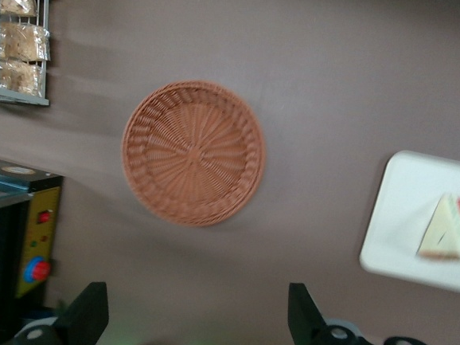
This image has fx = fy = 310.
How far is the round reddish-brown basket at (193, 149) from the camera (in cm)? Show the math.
Actual size ≈ 29.1 cm
Edges: (193, 81), (193, 225)
Size in the image = 225 − 81 = 144 px
Distance from the camera = focal length × actual size ÷ size in the image = 310 × 29.1 ÷ 144 = 62.6 cm
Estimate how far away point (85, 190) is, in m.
0.707
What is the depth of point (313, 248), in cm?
69.5
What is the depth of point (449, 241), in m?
0.671
